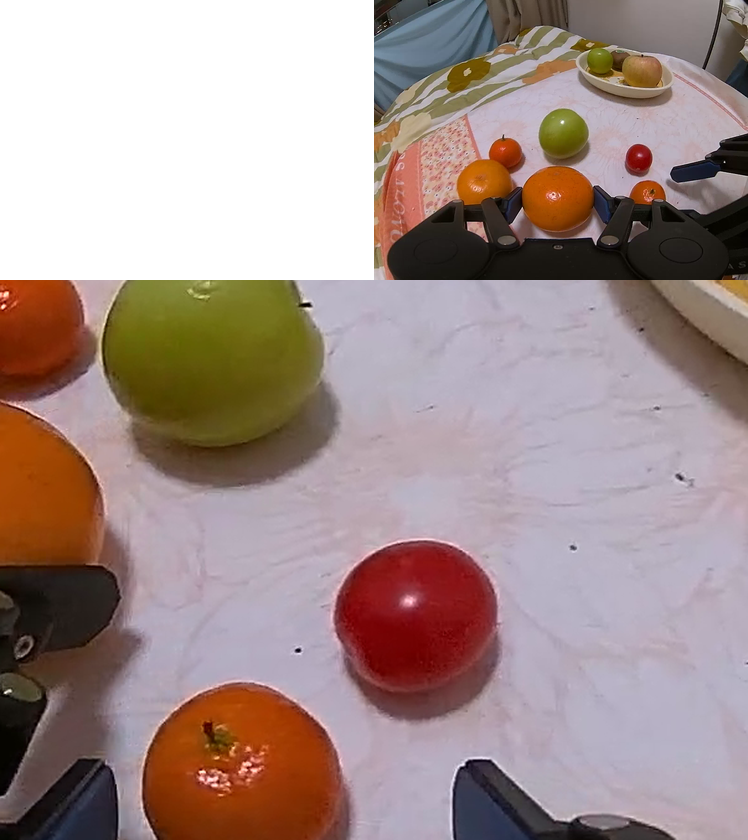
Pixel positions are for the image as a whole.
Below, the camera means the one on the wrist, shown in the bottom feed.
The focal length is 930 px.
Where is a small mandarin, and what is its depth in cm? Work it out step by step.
Pixel: (244, 781)
Edge pixels: (141, 808), (339, 763)
Span in pixels = √((339 - 141)² + (808 - 763)²) = 203 px
Actual span ≈ 3.7 cm
Distance = focal length × actual span / span in pixels = 930 × 3.7 / 203 = 17.0 cm
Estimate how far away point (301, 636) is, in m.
0.21
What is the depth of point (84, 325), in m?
0.27
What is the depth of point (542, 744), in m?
0.19
